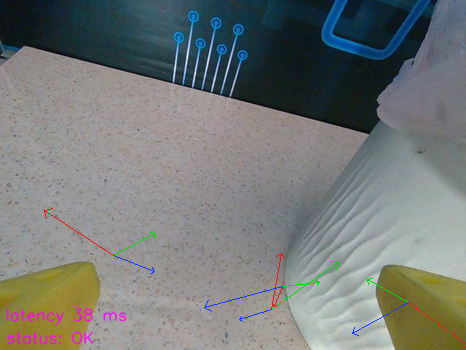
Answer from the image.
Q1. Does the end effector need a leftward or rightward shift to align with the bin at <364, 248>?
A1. Right

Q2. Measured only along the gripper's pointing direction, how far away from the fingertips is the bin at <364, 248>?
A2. 3.7 inches

